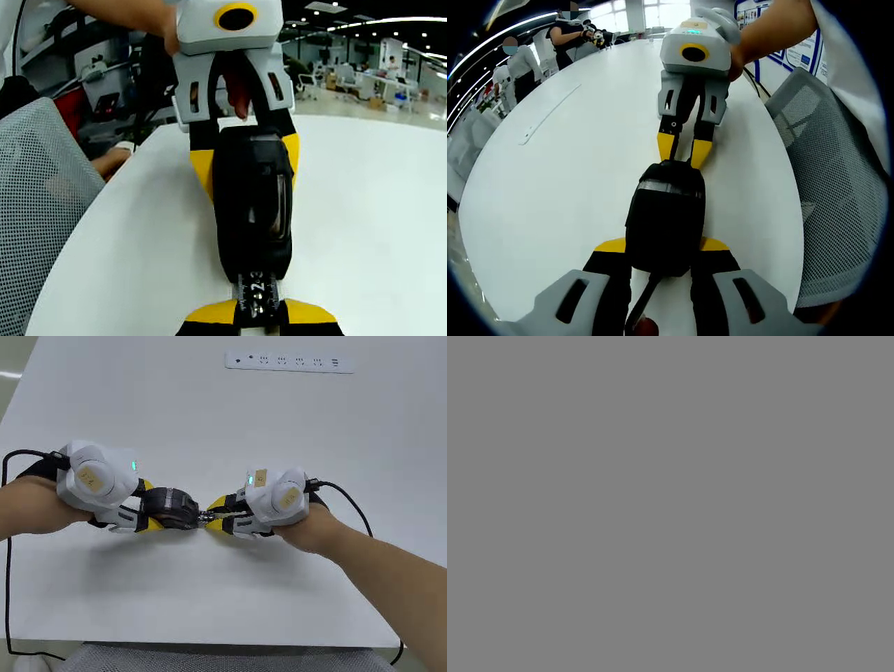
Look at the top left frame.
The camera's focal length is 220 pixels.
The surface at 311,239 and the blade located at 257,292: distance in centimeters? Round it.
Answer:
7 centimetres
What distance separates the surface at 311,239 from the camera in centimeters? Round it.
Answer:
17 centimetres
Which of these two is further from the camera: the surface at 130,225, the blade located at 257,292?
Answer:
the surface at 130,225
